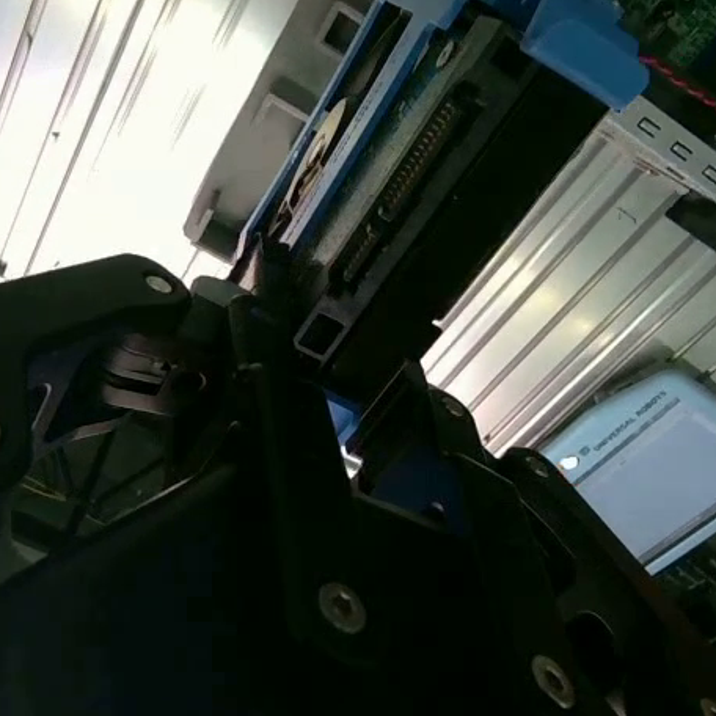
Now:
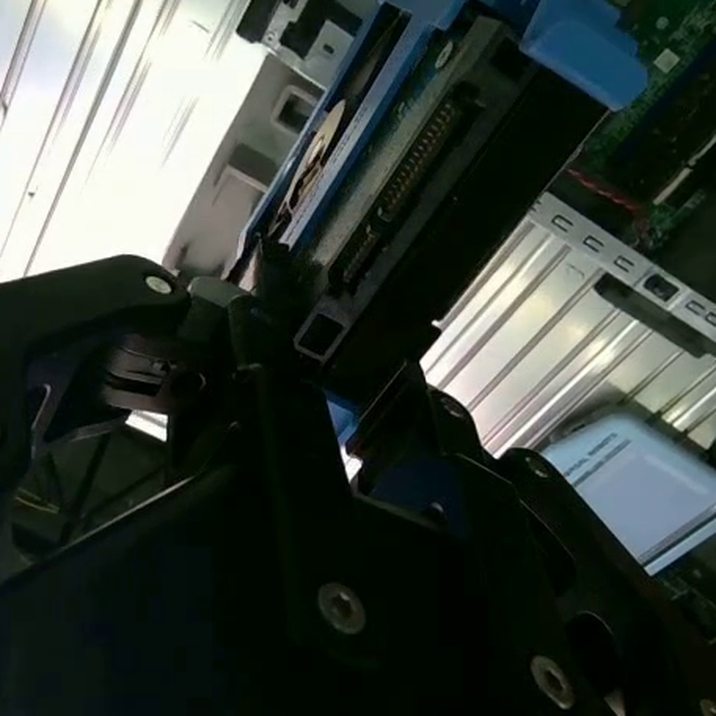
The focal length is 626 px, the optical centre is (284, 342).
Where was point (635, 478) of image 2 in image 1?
[683, 440]
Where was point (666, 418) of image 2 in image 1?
[715, 378]
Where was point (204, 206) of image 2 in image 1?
[239, 145]
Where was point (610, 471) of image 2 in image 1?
[657, 433]
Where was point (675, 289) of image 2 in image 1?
out of view
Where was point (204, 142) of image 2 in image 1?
[241, 74]
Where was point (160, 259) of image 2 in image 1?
[191, 205]
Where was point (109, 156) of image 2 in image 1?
[139, 90]
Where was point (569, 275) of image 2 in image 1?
[620, 221]
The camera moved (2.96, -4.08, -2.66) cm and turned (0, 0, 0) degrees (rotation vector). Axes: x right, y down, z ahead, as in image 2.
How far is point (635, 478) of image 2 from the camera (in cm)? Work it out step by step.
Same point in image 1: (683, 440)
Lens distortion: small
With the camera's turn undone = (683, 440) rotated by (0, 0, 0) degrees = (683, 440)
Shift in x = 683 - 635 = 48 px
Pixels from centre = 683 - 284 = 399 px
Depth = (focal length * move right - pixels from centre * move ahead) / shift = (626 * 2.96 - 399 * (-2.66)) / 48 = (1852.96 - (-1061.34)) / 48 = 2914.3 / 48 = 60.7 cm
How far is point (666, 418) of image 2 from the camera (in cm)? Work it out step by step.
Same point in image 1: (715, 378)
Lens distortion: small
With the camera's turn undone = (715, 378) rotated by (0, 0, 0) degrees = (715, 378)
Shift in x = 715 - 666 = 49 px
Pixels from centre = 715 - 284 = 431 px
Depth = (focal length * move right - pixels from centre * move ahead) / shift = (626 * 2.96 - 431 * (-2.66)) / 49 = (1852.96 - (-1146.46)) / 49 = 2999.42 / 49 = 61.2 cm
